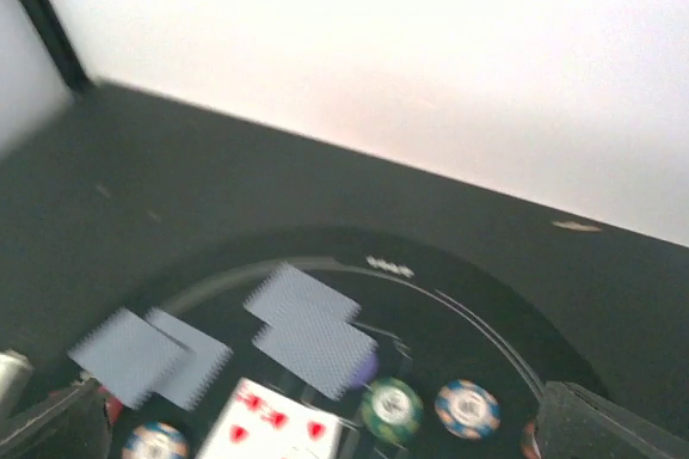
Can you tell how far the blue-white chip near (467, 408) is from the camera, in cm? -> Roughly 34.5 cm.
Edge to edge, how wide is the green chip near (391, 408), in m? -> Roughly 0.044 m.
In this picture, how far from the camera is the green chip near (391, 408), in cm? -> Roughly 34.0 cm.
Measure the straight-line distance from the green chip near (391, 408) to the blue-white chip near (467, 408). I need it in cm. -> Roughly 5.8 cm.
